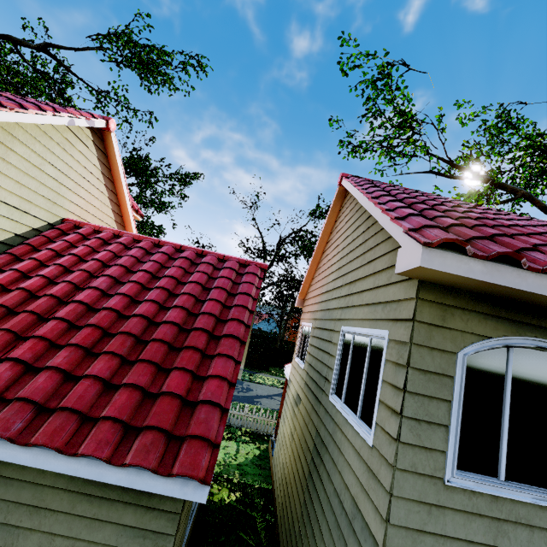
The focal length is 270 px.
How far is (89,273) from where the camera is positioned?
554cm

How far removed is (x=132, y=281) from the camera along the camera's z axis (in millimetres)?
5566

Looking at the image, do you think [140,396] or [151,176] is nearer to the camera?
[140,396]

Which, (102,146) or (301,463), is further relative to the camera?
(102,146)

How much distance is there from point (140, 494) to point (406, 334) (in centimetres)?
392

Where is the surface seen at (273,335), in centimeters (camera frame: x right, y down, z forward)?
(12, 1705, 7525)

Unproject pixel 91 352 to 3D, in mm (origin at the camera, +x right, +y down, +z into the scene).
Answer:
(-2804, 1215, 4203)

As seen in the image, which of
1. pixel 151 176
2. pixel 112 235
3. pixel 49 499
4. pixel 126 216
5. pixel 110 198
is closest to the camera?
pixel 49 499

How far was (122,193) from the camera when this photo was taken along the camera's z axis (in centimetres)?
888

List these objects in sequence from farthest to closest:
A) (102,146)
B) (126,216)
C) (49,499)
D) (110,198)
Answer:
(126,216) > (110,198) > (102,146) > (49,499)

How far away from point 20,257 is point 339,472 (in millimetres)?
7092

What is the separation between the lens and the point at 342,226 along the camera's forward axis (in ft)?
24.1

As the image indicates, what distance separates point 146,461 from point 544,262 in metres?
4.72

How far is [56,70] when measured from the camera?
92.1 ft

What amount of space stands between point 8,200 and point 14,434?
15.3 ft

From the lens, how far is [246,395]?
19.6 meters

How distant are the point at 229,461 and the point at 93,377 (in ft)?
27.2

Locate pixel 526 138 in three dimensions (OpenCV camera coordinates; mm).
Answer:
(15809, -8398, 17062)

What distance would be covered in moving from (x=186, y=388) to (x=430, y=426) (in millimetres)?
3112

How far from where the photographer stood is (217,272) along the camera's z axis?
655cm

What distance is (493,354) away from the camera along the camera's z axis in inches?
120

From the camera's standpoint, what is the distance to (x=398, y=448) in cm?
279

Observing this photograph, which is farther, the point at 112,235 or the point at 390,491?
the point at 112,235
